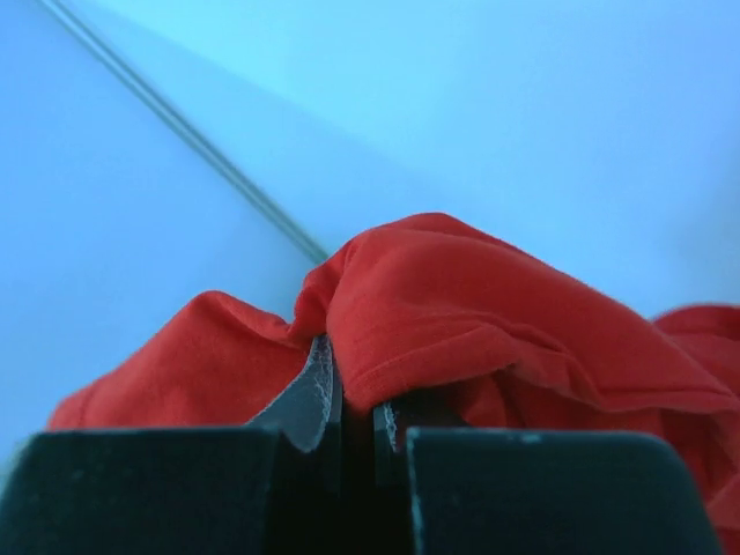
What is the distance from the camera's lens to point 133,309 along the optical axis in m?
0.828

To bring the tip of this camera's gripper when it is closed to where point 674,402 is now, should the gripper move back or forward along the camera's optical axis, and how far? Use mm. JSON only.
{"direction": "back", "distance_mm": 22}

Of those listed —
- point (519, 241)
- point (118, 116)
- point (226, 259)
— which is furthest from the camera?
point (226, 259)

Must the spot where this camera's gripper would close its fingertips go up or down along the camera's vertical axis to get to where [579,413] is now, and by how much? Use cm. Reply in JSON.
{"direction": "down", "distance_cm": 1.9}

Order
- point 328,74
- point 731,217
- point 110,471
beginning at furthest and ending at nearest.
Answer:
1. point 328,74
2. point 731,217
3. point 110,471

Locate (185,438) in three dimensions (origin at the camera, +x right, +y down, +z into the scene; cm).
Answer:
(-1.4, 1.2, 3.3)

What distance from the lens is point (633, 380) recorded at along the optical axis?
5.01 inches

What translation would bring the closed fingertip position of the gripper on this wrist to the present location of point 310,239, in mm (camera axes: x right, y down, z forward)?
(-126, -107, 863)

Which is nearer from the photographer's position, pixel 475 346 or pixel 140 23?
pixel 475 346

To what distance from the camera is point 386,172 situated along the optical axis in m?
0.665

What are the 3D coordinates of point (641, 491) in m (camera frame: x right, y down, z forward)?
(0.019, 0.015, 0.031)

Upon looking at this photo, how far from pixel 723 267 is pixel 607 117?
0.226m

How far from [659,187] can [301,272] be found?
75.2 cm

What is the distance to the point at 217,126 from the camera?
2.679 ft

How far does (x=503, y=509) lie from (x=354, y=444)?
60mm

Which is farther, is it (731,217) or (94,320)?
(94,320)

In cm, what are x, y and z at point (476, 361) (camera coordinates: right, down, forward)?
(2.4, 1.8, 9.8)

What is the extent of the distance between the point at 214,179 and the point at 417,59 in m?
0.576

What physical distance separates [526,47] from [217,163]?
0.675m

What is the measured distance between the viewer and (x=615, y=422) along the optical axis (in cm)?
13.3

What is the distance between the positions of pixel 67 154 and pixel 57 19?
222 millimetres

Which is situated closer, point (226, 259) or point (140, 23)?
point (140, 23)

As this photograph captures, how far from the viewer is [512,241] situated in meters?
0.640

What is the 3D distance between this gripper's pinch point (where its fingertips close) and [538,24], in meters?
0.360

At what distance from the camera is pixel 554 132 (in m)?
0.459

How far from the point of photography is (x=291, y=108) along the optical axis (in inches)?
25.83

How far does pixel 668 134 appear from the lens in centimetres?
39.8
